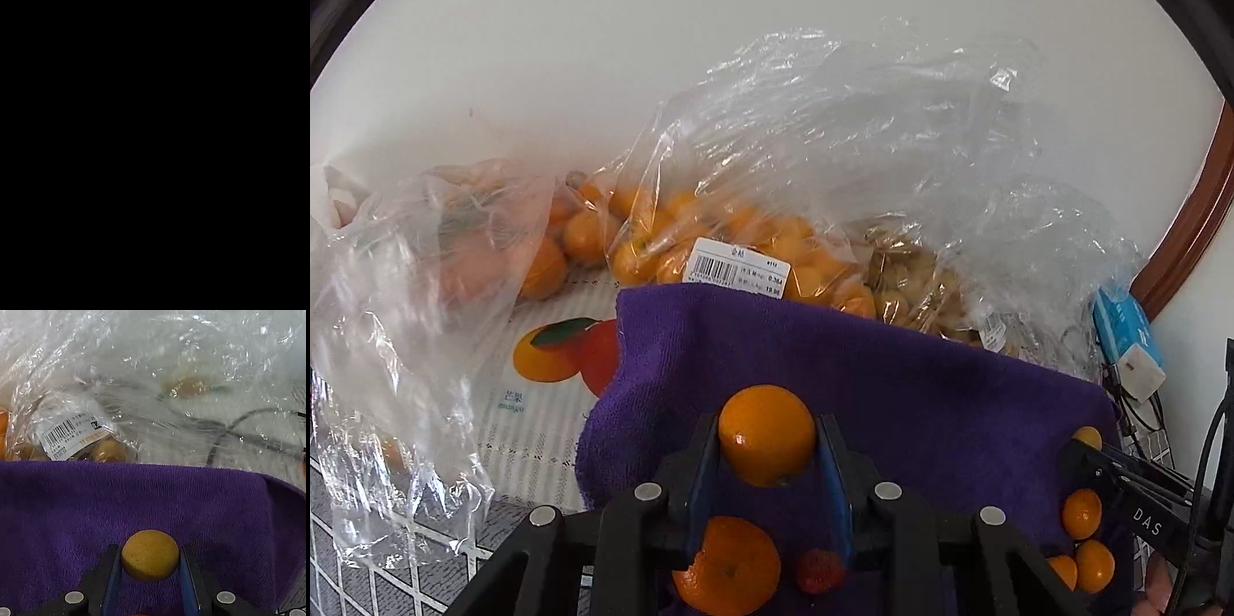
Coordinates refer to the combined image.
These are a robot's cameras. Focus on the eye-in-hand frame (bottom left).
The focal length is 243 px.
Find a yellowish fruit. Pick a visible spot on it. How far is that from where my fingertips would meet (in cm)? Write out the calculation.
Where the fingertips would meet: at (152, 556), depth: about 12.9 cm
Yellowish fruit: at (150, 554), depth: about 10.4 cm
Forward = object depth - fingertip depth = 10.4 - 12.9 = -2.5 cm
Right of the fingertips: about -0.1 cm
Down from the fingertips: about -0.8 cm
Distance = sqrt(forward^2 + right^2 + down^2) = sqrt((-2.5)^2 + (-0.1)^2 + (-0.8)^2) = 2.6 cm
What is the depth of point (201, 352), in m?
0.17
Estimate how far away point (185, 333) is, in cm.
15.5
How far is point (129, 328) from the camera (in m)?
0.15
